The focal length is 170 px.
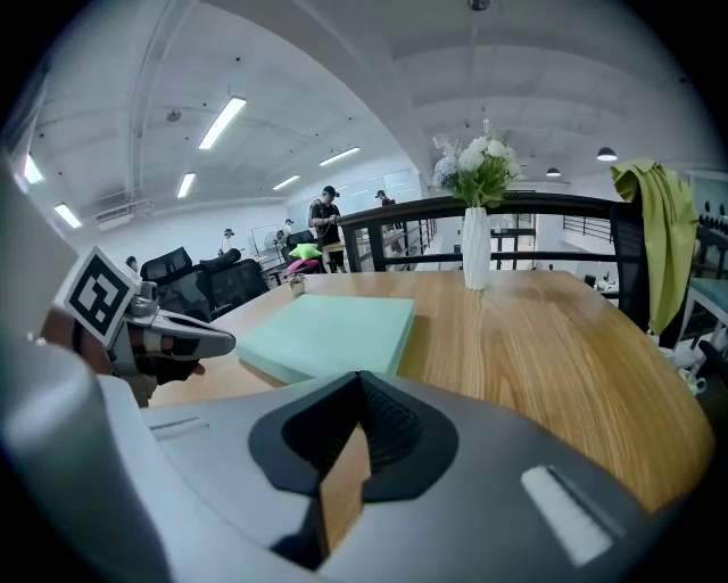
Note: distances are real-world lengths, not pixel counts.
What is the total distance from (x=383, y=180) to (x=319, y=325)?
5.468 meters

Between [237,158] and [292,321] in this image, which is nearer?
[292,321]

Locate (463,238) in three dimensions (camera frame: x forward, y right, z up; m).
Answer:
(0.390, 0.253, 0.122)

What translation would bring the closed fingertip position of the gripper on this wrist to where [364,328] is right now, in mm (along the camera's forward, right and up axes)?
(171, 8, -16)

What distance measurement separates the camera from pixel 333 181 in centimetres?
515.4

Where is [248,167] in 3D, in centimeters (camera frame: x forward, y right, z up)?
(395.6, -344.9, 356.1)

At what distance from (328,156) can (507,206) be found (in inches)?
227.09

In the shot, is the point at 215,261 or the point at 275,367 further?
the point at 215,261

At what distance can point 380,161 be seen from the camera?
4407 mm

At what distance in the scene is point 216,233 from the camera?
414.7 centimetres

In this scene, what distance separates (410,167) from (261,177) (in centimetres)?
491.1

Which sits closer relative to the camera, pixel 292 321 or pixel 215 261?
pixel 292 321

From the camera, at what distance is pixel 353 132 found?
3.746m

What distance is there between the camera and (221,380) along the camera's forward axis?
241 mm

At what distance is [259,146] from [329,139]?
1875mm

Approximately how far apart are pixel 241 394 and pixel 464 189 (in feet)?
1.965

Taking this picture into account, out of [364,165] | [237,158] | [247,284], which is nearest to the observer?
[247,284]

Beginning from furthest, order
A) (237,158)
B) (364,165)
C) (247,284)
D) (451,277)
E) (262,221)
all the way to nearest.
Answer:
(262,221)
(364,165)
(237,158)
(247,284)
(451,277)

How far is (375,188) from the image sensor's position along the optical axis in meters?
4.837

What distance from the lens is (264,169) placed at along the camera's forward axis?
4385 millimetres

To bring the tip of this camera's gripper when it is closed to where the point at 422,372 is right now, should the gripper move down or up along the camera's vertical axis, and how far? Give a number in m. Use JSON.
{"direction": "down", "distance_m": 0.067}

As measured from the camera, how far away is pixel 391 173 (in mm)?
4477

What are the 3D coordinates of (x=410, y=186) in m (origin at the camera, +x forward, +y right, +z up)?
(4.450, 1.339, 2.901)

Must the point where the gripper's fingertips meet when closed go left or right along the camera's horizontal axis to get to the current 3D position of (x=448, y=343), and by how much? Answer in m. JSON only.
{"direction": "right", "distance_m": 0.148}

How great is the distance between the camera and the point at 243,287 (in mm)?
1229

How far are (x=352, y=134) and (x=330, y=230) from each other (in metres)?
3.697

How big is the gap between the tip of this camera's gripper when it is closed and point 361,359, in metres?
0.111
